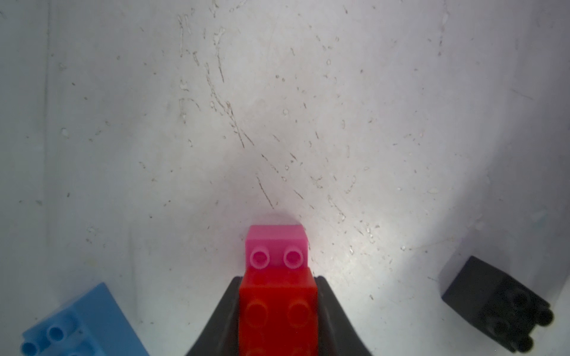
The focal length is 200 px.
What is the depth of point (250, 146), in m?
0.114
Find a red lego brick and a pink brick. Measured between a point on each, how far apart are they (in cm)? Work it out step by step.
Red lego brick: at (278, 291), depth ~ 7.8 cm
Pink brick: at (278, 242), depth ~ 9.7 cm
Offset across the image ~ 1.1 cm
Depth offset = 9.7 - 7.8 = 1.9 cm
Straight-line distance = sqrt(offset across the image**2 + depth offset**2) = sqrt(1.1**2 + 1.9**2) = 2.2 cm
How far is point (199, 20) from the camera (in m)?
0.108
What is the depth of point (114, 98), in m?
0.111
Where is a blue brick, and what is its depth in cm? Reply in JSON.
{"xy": [88, 329], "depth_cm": 10.2}
